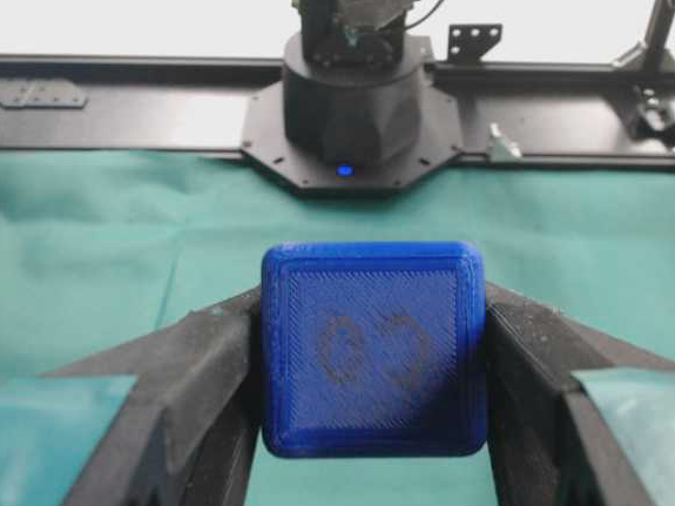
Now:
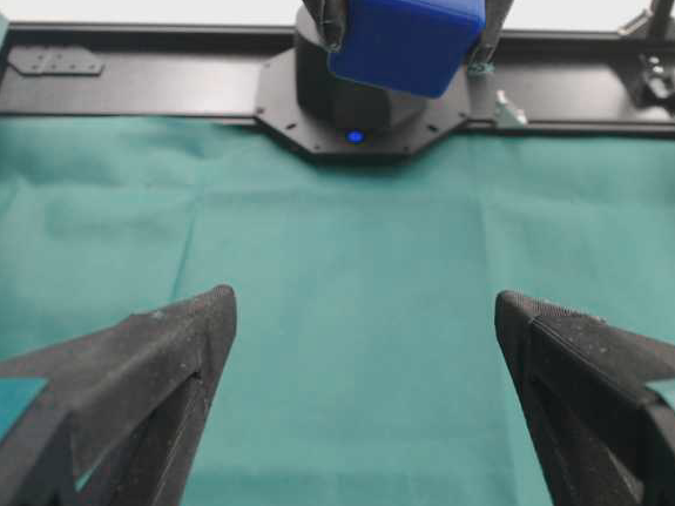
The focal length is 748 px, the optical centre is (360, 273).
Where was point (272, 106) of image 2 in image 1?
[260, 139]
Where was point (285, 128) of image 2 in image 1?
[273, 162]
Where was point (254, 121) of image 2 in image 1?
[240, 155]
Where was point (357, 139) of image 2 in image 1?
[347, 173]
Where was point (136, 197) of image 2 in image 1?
[117, 234]
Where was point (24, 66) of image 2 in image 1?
[5, 99]
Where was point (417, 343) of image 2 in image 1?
hidden
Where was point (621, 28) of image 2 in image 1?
[615, 60]
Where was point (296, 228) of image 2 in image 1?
hidden
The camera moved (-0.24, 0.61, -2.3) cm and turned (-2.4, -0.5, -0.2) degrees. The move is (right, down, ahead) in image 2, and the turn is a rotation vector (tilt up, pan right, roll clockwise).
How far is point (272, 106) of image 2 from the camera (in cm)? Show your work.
In image 1: (260, 139)
Lens distortion: small
Without the rotation = (260, 139) rotated by (2.4, 0.5, 0.2) degrees = (266, 106)
Parallax in x = 266 - 272 = -6 px, too small to triangulate
Depth ~ 68.0 cm
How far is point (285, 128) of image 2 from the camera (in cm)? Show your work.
In image 1: (273, 162)
Lens distortion: small
Without the rotation = (273, 162) rotated by (2.4, 0.5, 0.2) degrees = (279, 130)
Parallax in x = 279 - 285 = -6 px, too small to triangulate
Depth ~ 65.9 cm
